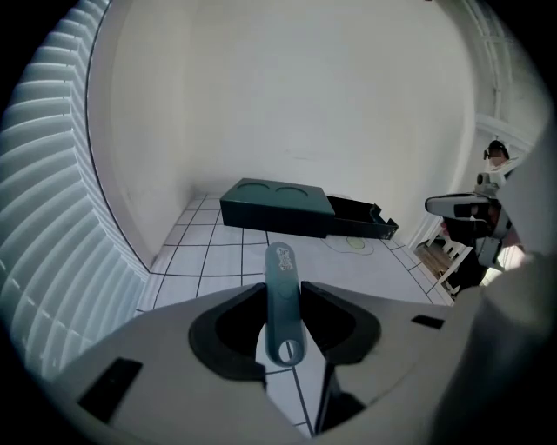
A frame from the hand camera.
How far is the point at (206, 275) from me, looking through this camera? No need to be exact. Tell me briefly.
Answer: Roughly 0.19 metres from the viewpoint.
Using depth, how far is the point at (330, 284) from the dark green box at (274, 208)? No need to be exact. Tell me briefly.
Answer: 0.17 metres or so.
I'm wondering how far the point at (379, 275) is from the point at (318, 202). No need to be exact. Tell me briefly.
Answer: I'd say 0.20 metres.
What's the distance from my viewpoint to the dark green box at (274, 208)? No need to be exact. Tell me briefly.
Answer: Its depth is about 0.26 metres.
